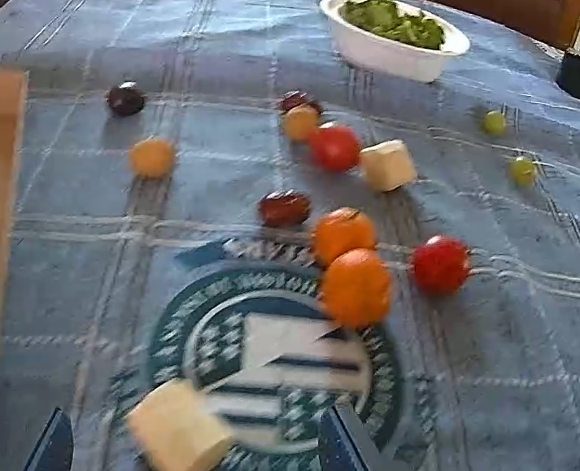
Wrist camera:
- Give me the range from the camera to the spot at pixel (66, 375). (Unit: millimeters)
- Estimated at 191 mm.
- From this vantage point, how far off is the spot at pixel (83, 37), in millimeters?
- The camera is 447 mm from the spot at pixel (83, 37).
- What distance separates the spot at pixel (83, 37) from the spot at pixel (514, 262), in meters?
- 0.433 m or so.
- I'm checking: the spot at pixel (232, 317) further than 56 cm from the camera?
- No.
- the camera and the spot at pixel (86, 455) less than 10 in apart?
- Yes.
